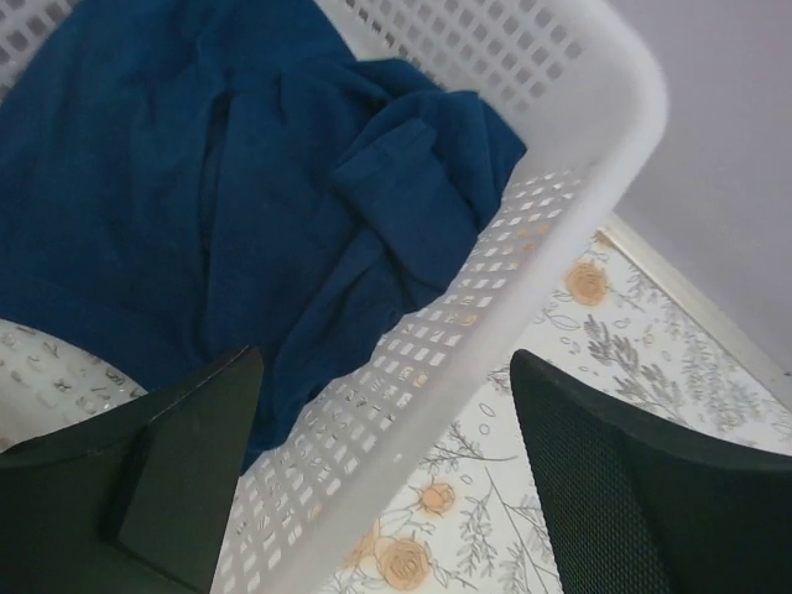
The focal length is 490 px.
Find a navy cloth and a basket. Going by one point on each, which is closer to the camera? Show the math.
Navy cloth: at (220, 185), depth ≈ 22.2 cm
Basket: at (564, 71), depth ≈ 25.4 cm
Compare the depths: 22.2 < 25.4
Answer: navy cloth
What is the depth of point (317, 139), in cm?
22.9
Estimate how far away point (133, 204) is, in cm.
22.4
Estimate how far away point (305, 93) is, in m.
0.231
